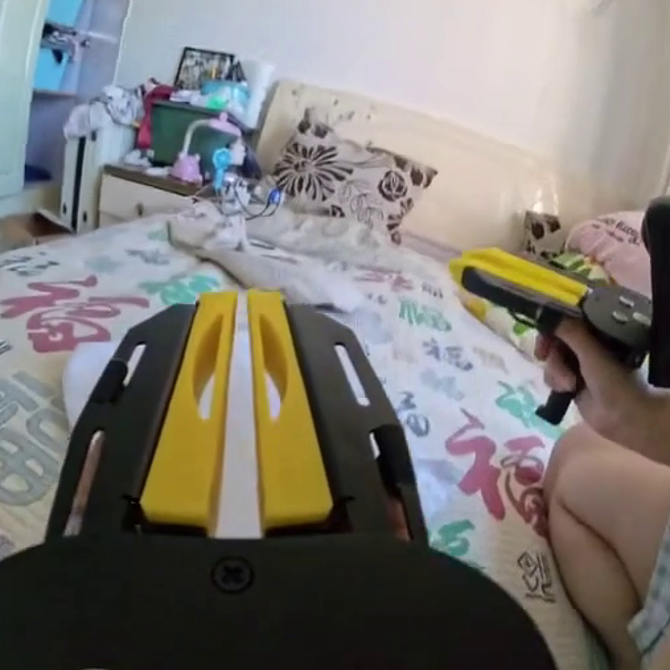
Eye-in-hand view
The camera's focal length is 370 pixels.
Query: quick q: the spot at pixel (x=480, y=517) farther from cam than the spot at pixel (x=485, y=360)? Reply YES or NO.
Result: NO
Query: Is the spot at pixel (x=329, y=214) more distant from the camera than 3 metres? Reply YES or NO.
Result: NO
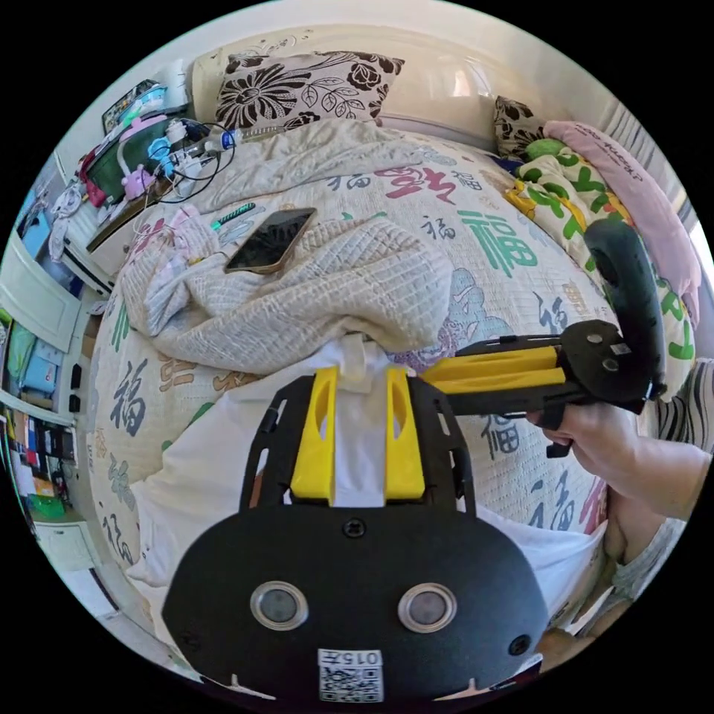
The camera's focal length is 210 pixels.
Query: quick q: the spot at pixel (x=271, y=255) farther from cam than the spot at pixel (x=197, y=272)? Reply YES or NO.
Result: YES
Query: Is the spot at pixel (x=344, y=190) more distant from the camera than 0.53 metres? Reply YES or NO.
Result: NO
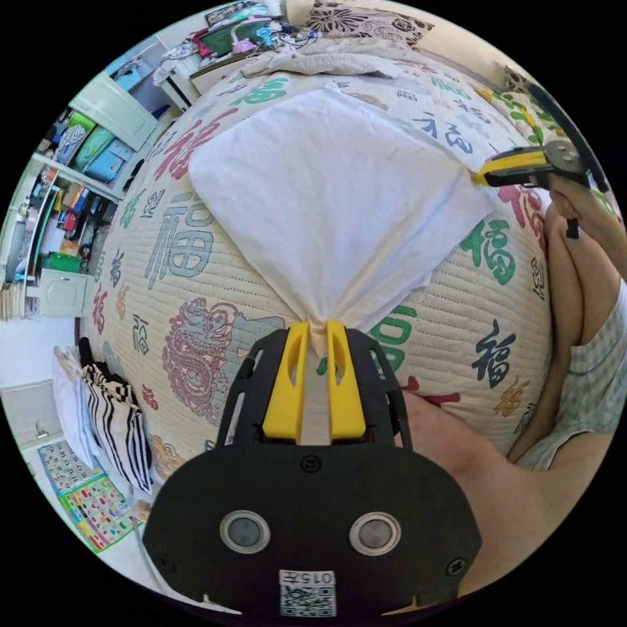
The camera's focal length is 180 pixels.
Query: Is the spot at pixel (x=371, y=392) more distant from the camera than 0.17 metres? Reply YES or NO.
Result: NO
